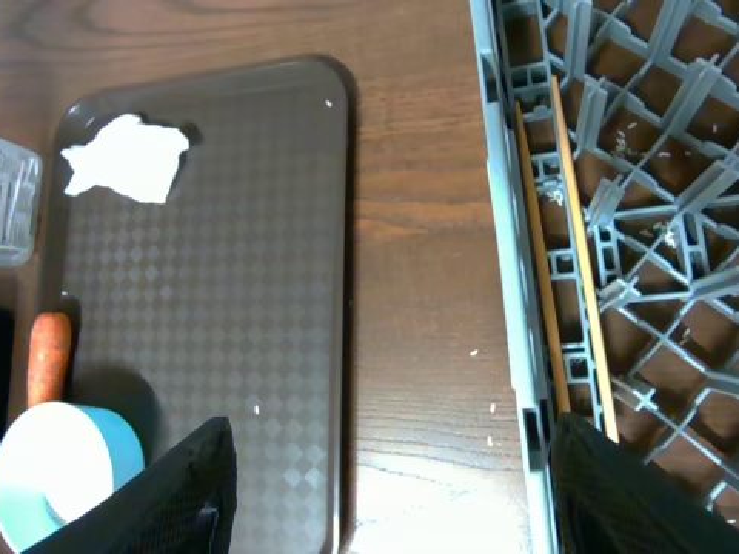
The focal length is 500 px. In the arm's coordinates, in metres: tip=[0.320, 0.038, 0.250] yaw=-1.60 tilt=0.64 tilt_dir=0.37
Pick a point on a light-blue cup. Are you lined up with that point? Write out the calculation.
Light-blue cup: at (70, 454)
Where the gripper would land if lowered vertically: (507, 384)
Offset right in the picture ~ -0.359 m
Offset up in the picture ~ -0.066 m
Picture right, in the arm's axes = (cos(yaw), sin(yaw)) = (cos(-1.60), sin(-1.60)) = (-0.029, -1.000)
Picture up, in the arm's axes = (-sin(yaw), cos(yaw)) = (1.000, -0.029)
Move = offset right * picture right + offset up * picture up = -0.359 * (-0.029, -1.000) + (-0.066) * (1.000, -0.029) = (-0.056, 0.361) m
New position = tip + move = (0.320, 0.038) + (-0.056, 0.361) = (0.264, 0.399) m
Distance to move = sqrt((-0.056)**2 + 0.361**2) = 0.365 m
Lined up (within 0.02 m)? 0.365 >= 0.02, so no
